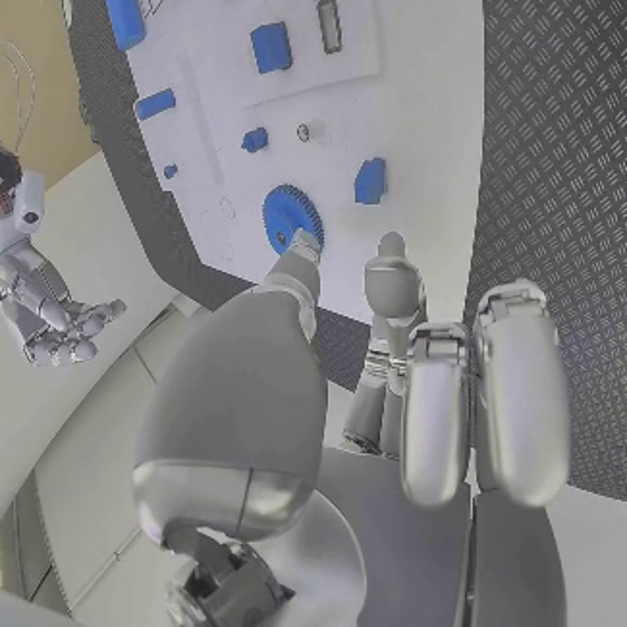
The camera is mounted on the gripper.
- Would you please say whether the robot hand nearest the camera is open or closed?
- It is open.
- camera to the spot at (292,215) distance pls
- approx. 19.6 cm
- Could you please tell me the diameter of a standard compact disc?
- 12 centimetres
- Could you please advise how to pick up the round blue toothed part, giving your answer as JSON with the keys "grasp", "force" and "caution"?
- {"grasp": "pinch opposite sides of the rim", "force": "gentle", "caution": "avoid damaging the teeth"}
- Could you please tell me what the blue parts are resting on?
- The blue parts are resting on a white work surface.
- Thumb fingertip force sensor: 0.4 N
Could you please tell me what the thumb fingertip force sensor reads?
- The thumb fingertip force sensor reads 0.4 N.
